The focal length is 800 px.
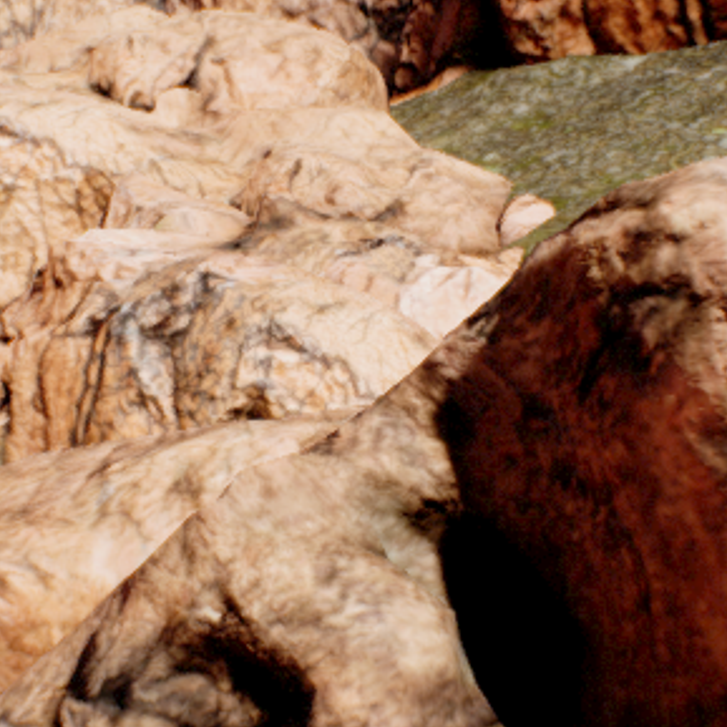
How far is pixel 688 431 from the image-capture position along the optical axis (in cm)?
314

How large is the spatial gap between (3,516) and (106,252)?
2227 centimetres

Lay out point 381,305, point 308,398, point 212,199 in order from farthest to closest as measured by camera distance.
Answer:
point 212,199, point 381,305, point 308,398

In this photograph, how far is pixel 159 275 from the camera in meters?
26.9

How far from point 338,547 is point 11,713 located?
3.12 m

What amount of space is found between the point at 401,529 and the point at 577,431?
140 centimetres

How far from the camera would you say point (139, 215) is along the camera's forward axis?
39486 mm

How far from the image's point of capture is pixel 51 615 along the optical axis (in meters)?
6.75

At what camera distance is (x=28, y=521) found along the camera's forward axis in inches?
287

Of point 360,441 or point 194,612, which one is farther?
point 360,441

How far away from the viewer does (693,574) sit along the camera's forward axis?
3.27 metres

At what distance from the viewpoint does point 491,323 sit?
4.54 m

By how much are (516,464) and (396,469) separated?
711 millimetres

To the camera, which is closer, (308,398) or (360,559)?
(360,559)

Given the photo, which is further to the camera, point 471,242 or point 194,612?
point 471,242

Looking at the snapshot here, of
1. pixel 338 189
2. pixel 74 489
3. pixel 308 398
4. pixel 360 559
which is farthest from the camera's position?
pixel 338 189

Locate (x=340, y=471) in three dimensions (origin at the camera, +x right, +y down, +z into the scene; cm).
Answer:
(-14, 61, 473)

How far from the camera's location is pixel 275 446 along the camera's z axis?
773 centimetres

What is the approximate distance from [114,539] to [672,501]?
16.7ft

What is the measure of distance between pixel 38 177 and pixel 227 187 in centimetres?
979

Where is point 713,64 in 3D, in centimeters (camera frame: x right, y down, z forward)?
(1998, -1731, 4614)

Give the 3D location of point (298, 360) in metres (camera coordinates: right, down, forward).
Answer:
(-1.97, -0.14, 23.62)

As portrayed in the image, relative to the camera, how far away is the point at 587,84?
51.4 m
